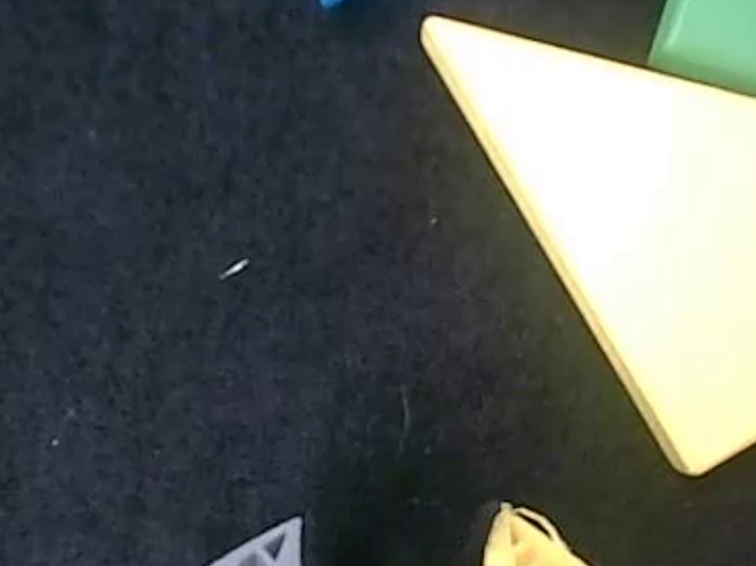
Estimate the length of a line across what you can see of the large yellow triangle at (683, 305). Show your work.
Real span: about 4.3 cm
Edge pixels: (652, 429), (739, 94)
Span in the image = sqrt((739 - 652)^2 + (429 - 94)^2) = 346 px
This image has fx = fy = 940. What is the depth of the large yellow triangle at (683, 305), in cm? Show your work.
Depth = focal length * real span / span in the image = 940 * 4.3 / 346 = 11.7 cm
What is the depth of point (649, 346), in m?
0.120
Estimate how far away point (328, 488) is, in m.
0.131
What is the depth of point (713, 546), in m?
0.129
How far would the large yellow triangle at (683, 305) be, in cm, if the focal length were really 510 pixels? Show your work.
Depth = focal length * real span / span in the image = 510 * 4.3 / 346 = 6.3 cm
